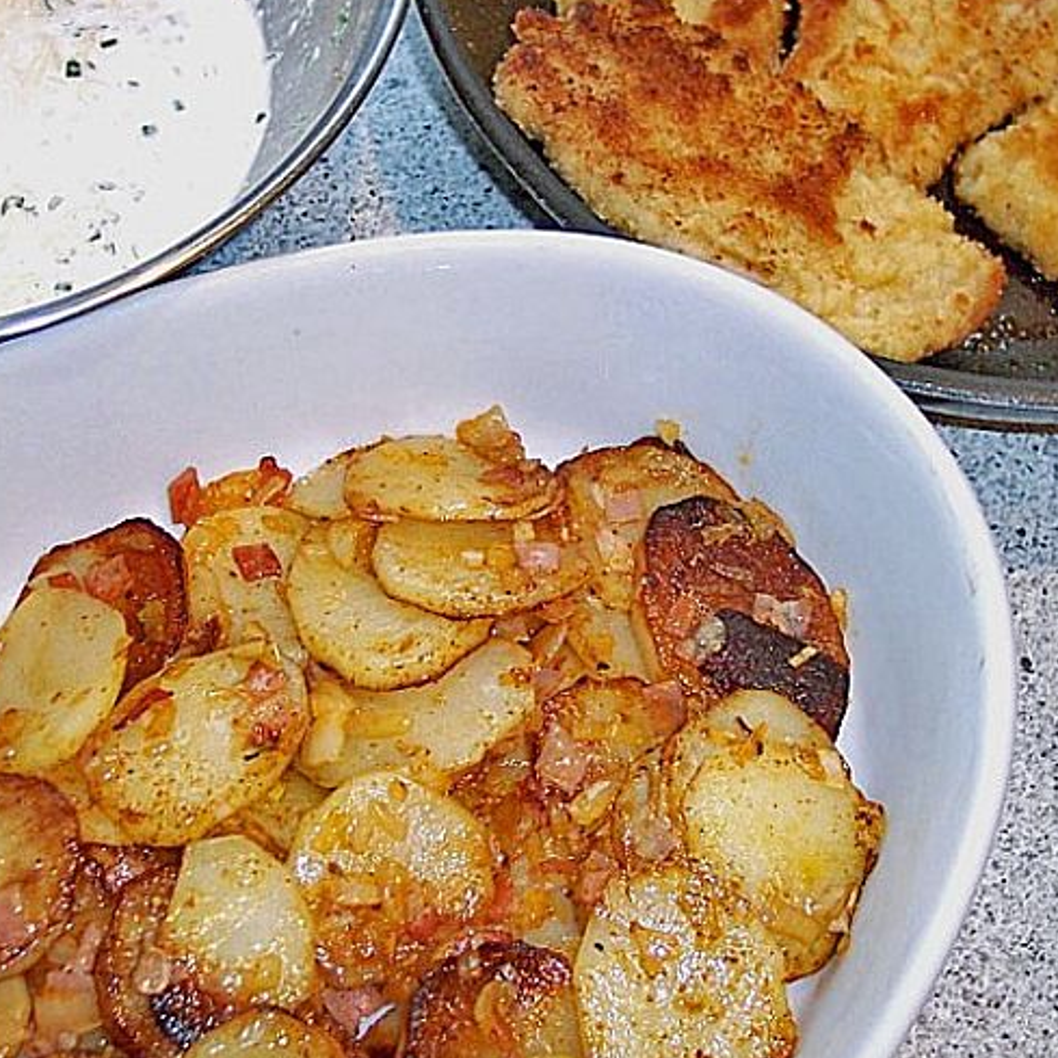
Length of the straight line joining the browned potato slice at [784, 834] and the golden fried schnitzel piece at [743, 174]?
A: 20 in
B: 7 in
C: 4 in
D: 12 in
B

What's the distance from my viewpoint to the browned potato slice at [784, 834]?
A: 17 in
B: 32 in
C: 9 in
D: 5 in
A

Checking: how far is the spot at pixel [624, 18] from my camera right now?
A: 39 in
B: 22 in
B

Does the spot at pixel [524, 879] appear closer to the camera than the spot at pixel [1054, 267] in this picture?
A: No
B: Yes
B

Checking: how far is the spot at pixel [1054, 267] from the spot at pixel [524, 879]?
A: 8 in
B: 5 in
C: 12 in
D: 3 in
A

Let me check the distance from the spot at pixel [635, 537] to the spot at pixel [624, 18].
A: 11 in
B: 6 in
B

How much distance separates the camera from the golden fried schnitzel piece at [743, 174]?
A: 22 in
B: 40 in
A

